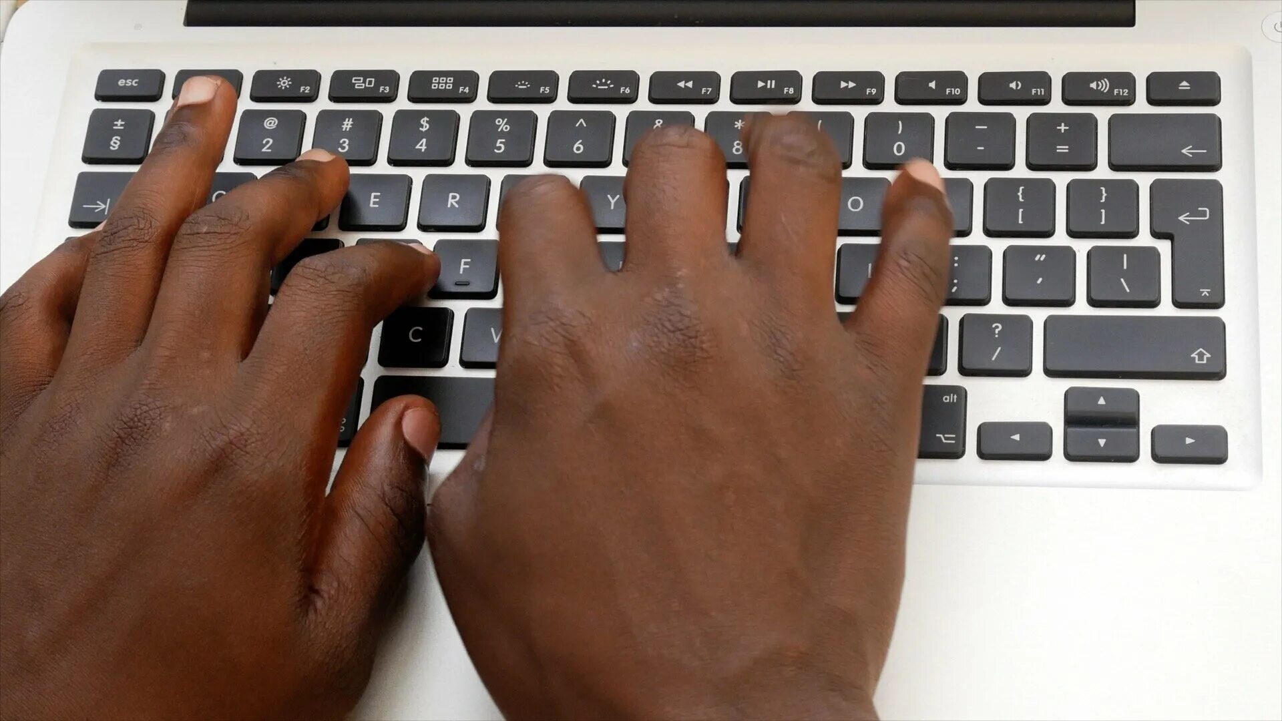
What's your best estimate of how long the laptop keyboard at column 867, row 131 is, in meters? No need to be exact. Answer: 0.27
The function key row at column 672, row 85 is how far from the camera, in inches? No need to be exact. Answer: 16
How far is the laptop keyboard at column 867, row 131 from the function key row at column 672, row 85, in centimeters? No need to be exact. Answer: 5
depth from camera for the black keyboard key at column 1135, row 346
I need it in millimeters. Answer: 379
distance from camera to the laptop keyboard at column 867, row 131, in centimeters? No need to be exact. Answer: 40
